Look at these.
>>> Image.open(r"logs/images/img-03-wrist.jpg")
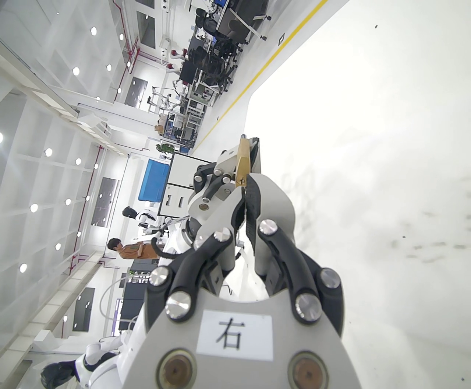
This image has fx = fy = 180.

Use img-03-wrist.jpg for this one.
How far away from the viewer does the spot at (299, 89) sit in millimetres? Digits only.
338
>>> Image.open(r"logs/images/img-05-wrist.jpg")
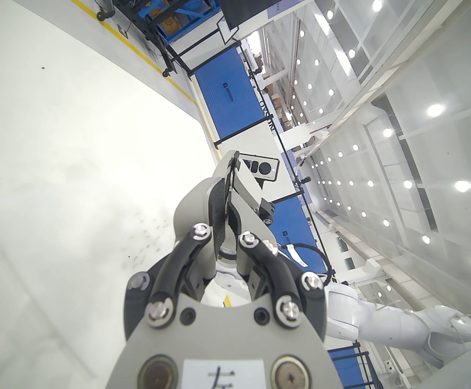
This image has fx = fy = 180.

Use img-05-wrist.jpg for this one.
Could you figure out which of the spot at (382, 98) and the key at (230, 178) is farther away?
spot at (382, 98)
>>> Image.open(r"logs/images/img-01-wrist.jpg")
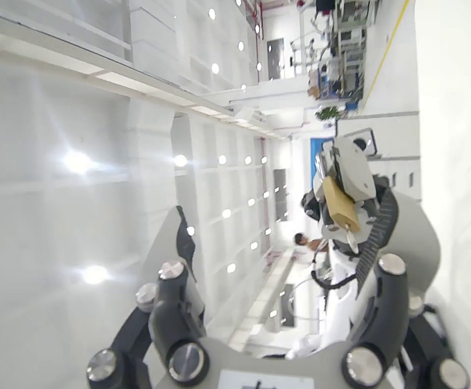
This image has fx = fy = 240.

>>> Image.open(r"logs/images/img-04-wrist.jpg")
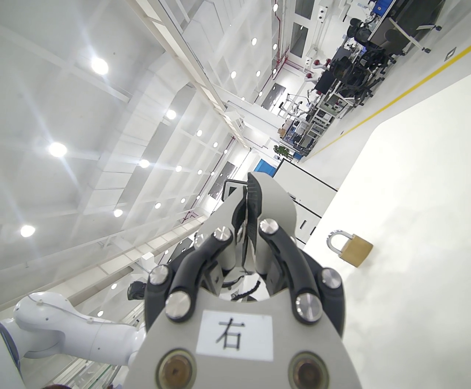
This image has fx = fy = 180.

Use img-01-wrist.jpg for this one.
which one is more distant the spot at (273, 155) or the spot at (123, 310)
spot at (273, 155)
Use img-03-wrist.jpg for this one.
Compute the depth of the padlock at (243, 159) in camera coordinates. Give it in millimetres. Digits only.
142
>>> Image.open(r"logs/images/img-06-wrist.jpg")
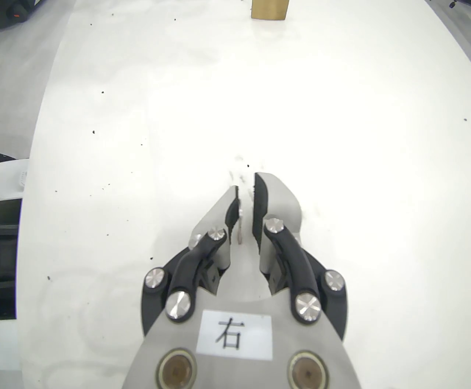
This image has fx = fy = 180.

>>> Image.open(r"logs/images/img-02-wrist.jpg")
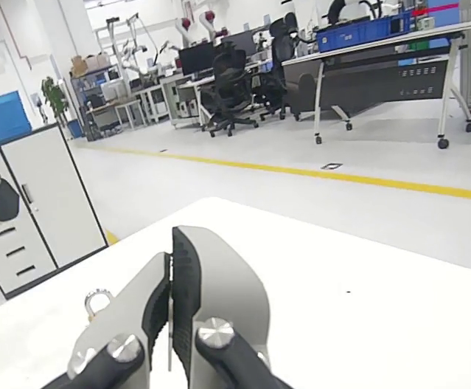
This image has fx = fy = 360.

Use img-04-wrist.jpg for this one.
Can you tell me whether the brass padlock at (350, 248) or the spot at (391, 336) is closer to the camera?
spot at (391, 336)
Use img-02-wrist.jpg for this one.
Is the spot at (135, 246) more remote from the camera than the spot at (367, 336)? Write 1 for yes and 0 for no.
1
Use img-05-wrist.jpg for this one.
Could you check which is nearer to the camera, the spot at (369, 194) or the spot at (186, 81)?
spot at (186, 81)
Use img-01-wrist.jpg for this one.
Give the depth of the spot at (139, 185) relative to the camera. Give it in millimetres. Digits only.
4159
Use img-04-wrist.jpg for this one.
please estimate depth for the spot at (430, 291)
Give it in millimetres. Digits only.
168
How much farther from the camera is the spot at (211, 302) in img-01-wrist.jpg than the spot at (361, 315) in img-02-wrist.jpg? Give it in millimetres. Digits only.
5451
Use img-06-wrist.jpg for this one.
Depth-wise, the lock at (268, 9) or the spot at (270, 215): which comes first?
spot at (270, 215)
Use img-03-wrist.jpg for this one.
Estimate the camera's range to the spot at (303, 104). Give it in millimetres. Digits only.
316
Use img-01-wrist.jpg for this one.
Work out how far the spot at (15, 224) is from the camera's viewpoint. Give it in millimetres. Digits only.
2824
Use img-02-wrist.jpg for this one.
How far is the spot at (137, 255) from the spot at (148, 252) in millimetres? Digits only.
19
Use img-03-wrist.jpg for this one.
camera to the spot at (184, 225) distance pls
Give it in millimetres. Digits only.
252
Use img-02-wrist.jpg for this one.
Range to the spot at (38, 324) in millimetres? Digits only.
449
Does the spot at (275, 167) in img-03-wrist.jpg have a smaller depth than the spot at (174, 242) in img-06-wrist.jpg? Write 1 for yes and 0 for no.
0
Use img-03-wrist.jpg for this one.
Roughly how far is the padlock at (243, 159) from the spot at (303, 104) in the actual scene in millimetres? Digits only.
240
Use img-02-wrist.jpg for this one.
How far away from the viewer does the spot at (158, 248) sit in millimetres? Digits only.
583
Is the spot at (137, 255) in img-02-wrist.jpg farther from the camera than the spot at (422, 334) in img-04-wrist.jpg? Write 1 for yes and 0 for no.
1
